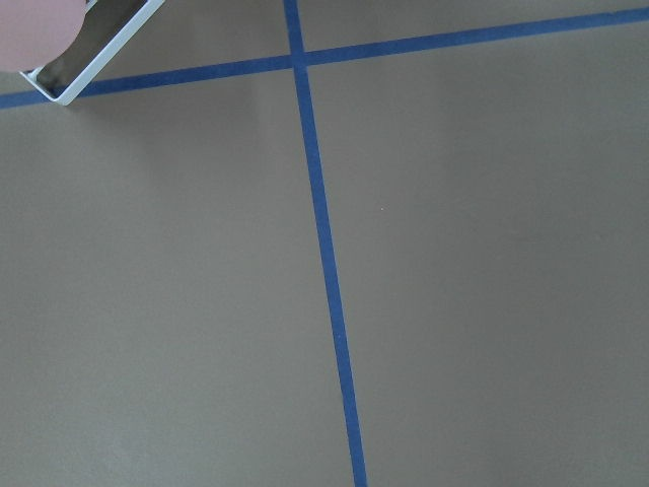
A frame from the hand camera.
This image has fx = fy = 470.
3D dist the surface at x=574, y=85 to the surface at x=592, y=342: 19 cm
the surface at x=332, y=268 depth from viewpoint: 35 cm
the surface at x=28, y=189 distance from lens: 34 cm
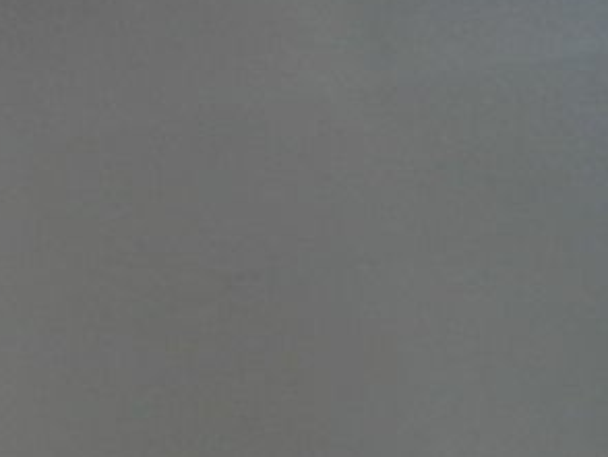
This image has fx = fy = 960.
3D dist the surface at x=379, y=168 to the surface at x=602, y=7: 14 cm
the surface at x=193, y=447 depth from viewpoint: 40 cm
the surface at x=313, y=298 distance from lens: 42 cm
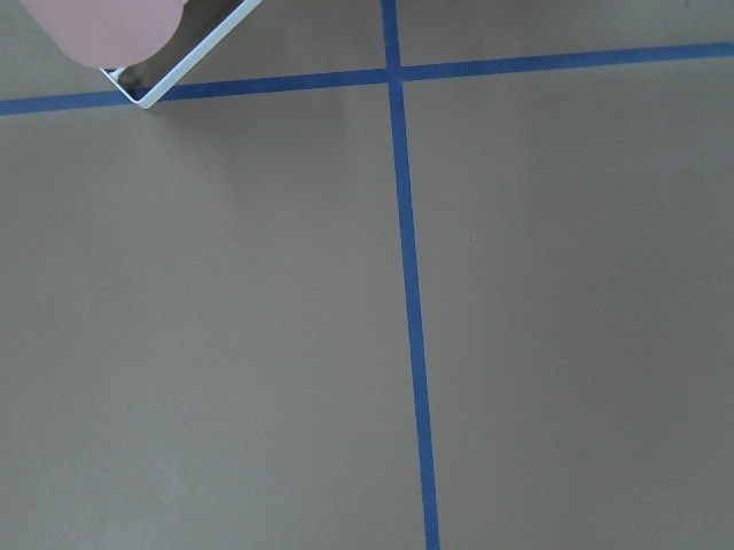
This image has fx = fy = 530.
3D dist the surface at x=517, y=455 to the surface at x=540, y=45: 28 cm
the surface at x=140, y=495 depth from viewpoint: 37 cm
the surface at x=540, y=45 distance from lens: 36 cm
